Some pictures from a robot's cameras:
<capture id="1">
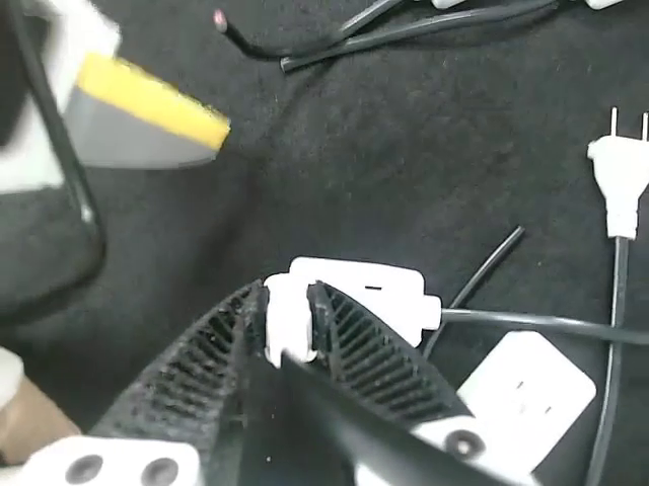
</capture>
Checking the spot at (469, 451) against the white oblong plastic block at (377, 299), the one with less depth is the spot at (469, 451).
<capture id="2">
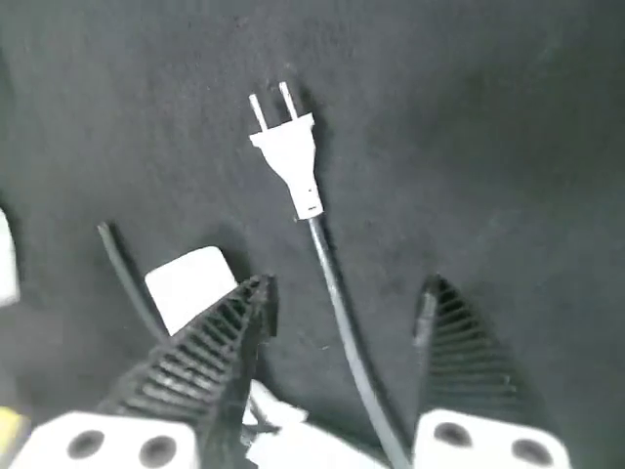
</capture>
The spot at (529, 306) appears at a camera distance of 16 centimeters.
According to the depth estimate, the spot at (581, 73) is 14 centimeters from the camera.
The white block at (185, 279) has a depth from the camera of 19 centimeters.
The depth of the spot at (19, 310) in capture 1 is 19 centimeters.
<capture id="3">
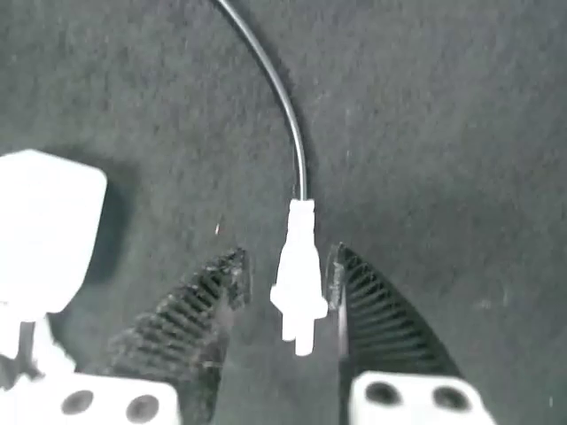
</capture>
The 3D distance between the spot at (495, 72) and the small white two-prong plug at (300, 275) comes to 9 centimeters.
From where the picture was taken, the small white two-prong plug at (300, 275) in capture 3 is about 14 centimeters away.
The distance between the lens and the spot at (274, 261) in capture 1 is 19 centimeters.
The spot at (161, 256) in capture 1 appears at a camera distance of 19 centimeters.
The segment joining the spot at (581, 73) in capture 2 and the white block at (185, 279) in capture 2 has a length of 16 centimeters.
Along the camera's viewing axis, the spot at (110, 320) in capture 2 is 23 centimeters out.
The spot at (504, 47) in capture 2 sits 15 centimeters from the camera.
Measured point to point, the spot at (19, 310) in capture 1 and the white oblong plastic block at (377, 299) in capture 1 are 14 centimeters apart.
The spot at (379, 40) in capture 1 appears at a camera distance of 21 centimeters.
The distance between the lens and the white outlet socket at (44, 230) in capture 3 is 13 centimeters.
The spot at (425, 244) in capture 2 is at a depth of 17 centimeters.
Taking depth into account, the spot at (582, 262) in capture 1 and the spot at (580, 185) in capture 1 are 3 centimeters apart.
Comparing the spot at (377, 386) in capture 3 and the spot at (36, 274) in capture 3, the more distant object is the spot at (36, 274) in capture 3.
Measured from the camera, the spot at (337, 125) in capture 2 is 17 centimeters away.
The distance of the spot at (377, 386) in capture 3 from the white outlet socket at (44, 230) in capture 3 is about 11 centimeters.
